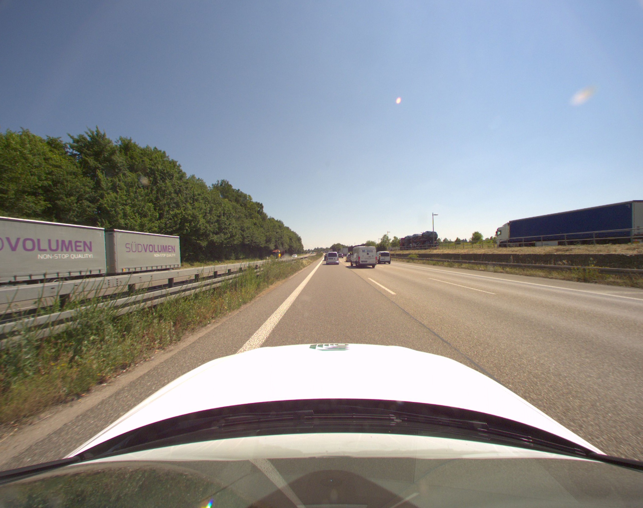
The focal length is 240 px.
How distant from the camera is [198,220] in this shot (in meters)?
41.7

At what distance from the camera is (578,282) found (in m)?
12.2

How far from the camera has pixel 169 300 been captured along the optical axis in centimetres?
559

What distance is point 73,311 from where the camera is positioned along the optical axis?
3579 mm

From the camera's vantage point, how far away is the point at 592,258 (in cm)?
1500

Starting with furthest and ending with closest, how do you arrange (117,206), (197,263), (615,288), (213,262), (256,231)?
(256,231) > (213,262) > (197,263) > (117,206) > (615,288)

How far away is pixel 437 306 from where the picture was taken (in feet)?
22.9

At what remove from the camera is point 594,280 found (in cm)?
1199

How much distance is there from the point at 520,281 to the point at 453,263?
13.3 metres

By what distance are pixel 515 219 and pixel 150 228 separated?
50.3 meters

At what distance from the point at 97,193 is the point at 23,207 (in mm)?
7308

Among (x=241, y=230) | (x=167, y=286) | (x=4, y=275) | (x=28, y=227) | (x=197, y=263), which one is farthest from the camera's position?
(x=241, y=230)

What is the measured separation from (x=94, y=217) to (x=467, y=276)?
1522 inches

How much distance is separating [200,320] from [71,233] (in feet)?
52.5

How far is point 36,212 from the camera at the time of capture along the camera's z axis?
22.9m

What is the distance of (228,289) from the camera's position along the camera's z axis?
897 centimetres

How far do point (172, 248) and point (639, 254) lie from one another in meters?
34.5

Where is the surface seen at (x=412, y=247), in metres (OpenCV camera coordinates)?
(21.09, -1.22, 58.57)

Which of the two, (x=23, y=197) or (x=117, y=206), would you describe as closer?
(x=23, y=197)

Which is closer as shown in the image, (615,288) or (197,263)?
(615,288)

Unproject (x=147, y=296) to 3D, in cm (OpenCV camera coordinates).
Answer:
(-388, 94, 523)

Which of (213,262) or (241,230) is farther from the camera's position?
(241,230)

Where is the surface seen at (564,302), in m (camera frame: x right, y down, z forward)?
(7.29, 1.51, 7.36)
